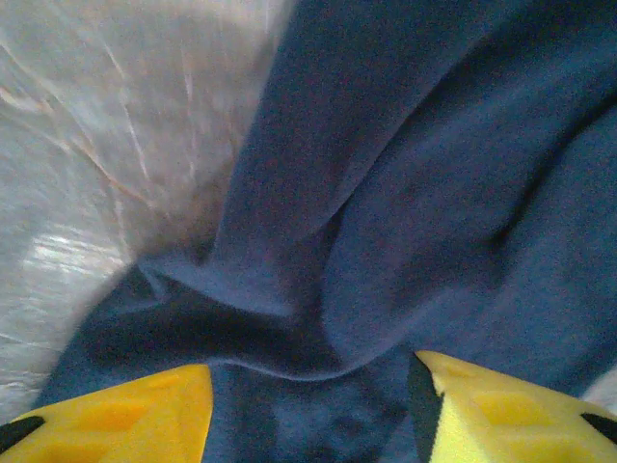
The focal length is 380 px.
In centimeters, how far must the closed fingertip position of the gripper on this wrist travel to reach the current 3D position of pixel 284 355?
4.5

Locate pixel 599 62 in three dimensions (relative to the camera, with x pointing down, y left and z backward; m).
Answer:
(-0.056, -0.098, -0.124)

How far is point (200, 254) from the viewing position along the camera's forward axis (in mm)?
119

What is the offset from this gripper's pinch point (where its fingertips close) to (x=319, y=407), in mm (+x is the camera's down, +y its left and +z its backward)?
(40, -6, -68)

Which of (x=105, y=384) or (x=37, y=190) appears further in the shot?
(x=105, y=384)

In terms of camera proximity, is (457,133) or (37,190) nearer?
(37,190)

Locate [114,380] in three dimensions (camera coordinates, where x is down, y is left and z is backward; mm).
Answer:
(48, 61, -121)

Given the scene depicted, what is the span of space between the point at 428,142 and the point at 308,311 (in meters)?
0.070

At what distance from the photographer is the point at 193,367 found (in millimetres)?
85

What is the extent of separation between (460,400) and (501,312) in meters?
0.112

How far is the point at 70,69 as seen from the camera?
0.302ft

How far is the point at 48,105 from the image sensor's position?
9.4cm

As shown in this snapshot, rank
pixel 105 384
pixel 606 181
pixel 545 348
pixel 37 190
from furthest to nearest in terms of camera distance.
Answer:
pixel 545 348, pixel 606 181, pixel 105 384, pixel 37 190

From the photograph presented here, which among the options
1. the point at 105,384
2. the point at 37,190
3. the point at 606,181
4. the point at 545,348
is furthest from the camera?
the point at 545,348

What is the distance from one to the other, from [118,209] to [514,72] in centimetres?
12.8

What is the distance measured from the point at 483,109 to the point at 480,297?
0.239 ft

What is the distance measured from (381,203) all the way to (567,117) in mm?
75

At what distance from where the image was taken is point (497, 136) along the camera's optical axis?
5.09 inches

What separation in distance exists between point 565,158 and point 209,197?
0.130 m

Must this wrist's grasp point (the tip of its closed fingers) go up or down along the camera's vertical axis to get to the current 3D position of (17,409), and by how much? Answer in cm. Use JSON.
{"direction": "down", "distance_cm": 2.5}

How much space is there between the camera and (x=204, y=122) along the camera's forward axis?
10.6 centimetres

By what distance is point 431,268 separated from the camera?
5.56 inches

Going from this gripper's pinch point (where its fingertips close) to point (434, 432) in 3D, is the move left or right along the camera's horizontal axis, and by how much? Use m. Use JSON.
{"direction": "right", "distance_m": 0.025}

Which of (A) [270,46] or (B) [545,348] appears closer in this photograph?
(A) [270,46]

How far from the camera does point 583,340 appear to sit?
0.607 ft

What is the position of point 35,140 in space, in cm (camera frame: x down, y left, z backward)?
(-2.4, 6.9, -9.6)

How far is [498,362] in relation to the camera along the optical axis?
0.179 meters
